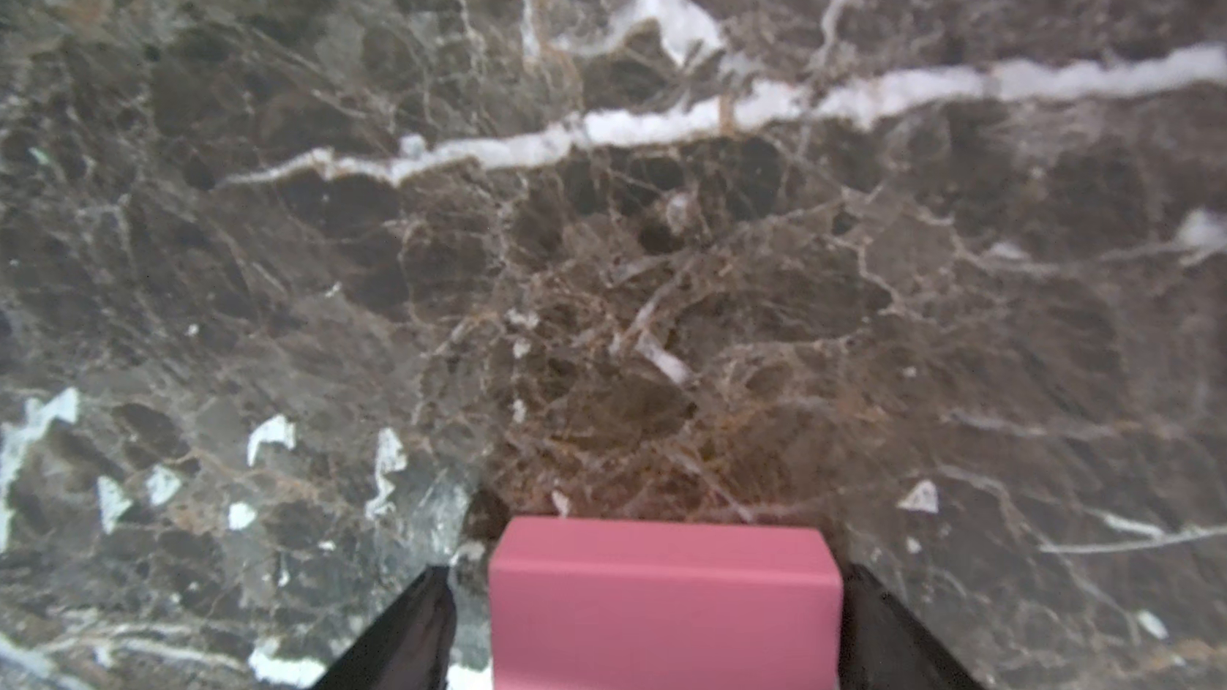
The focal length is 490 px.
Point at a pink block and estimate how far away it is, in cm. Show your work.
Position in the image: (657, 623)
Edge pixels: (491, 616), (838, 631)
Apparent size = sqrt((838 - 491)^2 + (631 - 616)^2) = 347 px
True size: about 5.9 cm
Distance = focal length * true size / apparent size = 490 * 5.9 / 347 = 8.3 cm
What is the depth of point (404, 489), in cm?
10.0
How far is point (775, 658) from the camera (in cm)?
8.3
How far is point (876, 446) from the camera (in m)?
0.09
